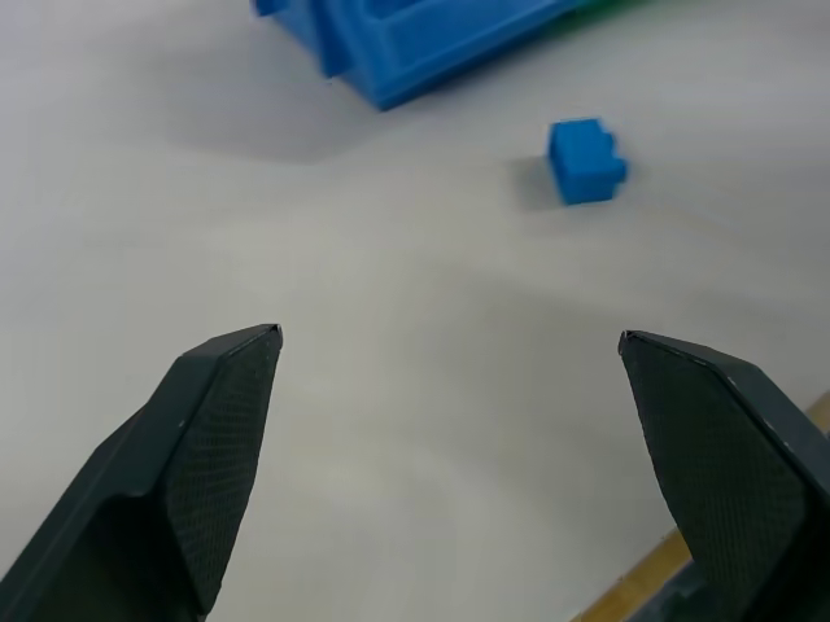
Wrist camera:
the blue block at (586, 161), width
(Unit: mm) Answer: 24 millimeters
I want to know how far the blue block at (586, 161) is from the camera. (Unit: mm) Answer: 189 millimeters
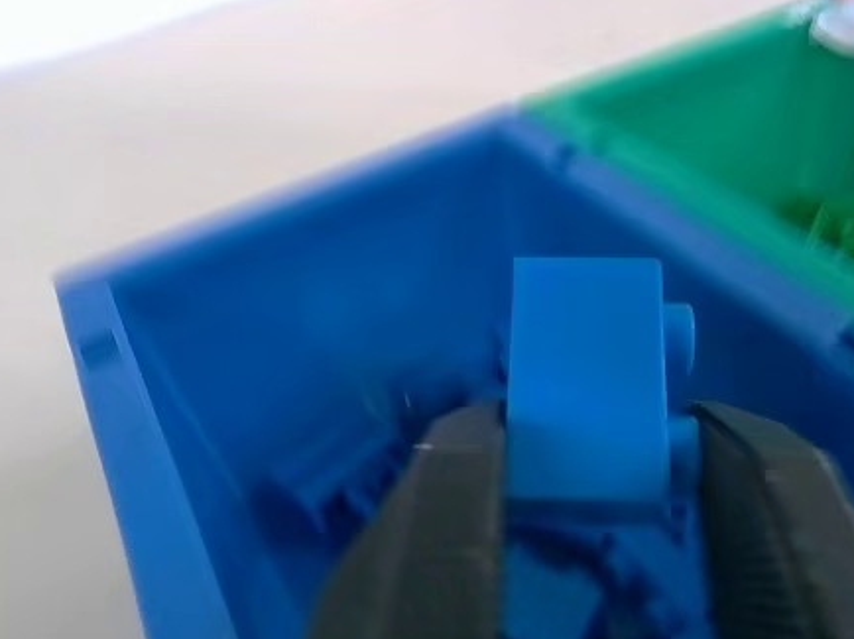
I want to know how far the open blue bin at (134, 398) is from the camera. (Unit: mm) Answer: 145 millimeters
